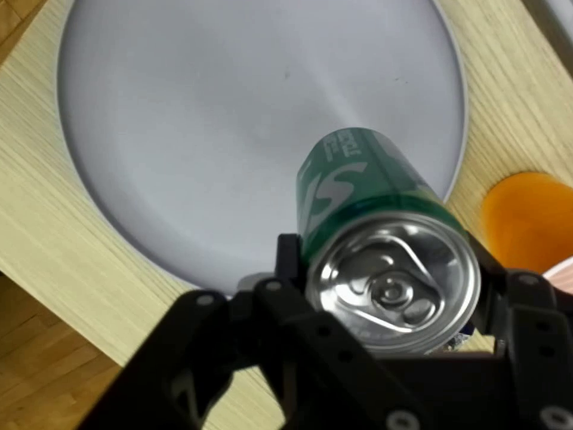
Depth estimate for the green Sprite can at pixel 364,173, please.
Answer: Looks like 15.9 centimetres.
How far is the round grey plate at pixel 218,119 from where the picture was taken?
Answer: 29.2 centimetres or so.
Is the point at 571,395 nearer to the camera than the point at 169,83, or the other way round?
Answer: Looks like the point at 571,395.
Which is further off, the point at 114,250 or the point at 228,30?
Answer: The farther one is the point at 114,250.
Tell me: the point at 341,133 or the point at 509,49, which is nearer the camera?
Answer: Closer: the point at 341,133
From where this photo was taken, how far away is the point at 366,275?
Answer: Roughly 13.8 centimetres from the viewpoint.
